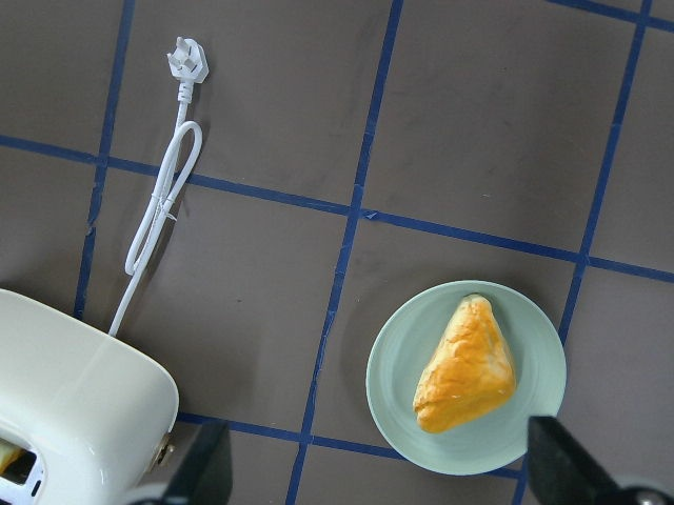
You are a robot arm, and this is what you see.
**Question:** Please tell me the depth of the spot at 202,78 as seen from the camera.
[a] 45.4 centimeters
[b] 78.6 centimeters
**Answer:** a

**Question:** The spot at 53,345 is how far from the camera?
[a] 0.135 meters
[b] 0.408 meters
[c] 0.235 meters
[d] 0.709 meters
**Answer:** b

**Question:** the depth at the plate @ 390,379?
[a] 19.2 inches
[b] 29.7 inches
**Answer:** a

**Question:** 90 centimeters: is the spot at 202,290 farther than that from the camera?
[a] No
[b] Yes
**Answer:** a

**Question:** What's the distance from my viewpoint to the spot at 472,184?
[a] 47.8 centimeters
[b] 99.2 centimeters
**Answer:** a

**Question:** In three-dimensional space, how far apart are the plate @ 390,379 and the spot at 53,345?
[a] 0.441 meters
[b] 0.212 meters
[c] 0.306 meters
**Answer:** c

